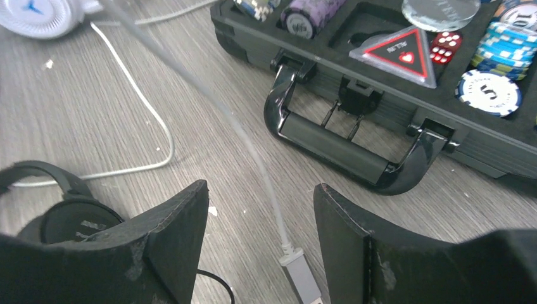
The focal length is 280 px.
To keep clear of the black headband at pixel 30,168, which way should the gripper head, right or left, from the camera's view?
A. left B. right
B
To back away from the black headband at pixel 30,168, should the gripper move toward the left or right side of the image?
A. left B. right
B
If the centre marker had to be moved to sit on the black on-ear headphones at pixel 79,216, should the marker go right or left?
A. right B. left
B
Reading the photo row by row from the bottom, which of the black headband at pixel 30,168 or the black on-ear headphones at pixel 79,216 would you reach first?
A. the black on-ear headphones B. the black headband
A
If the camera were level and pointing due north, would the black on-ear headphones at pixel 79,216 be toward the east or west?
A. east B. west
B
